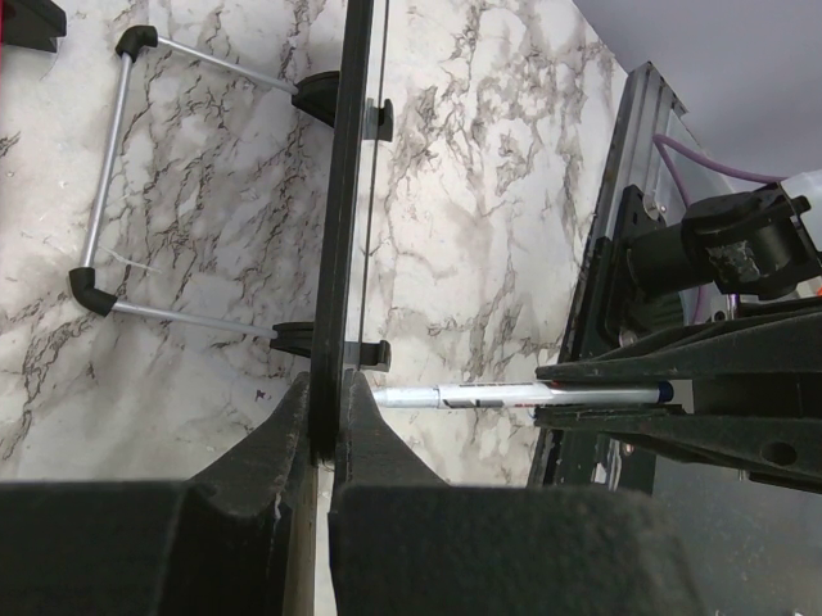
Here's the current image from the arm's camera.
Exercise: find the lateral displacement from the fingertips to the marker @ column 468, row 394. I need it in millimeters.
right by 50 mm
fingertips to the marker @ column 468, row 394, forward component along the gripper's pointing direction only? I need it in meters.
around 0.03 m
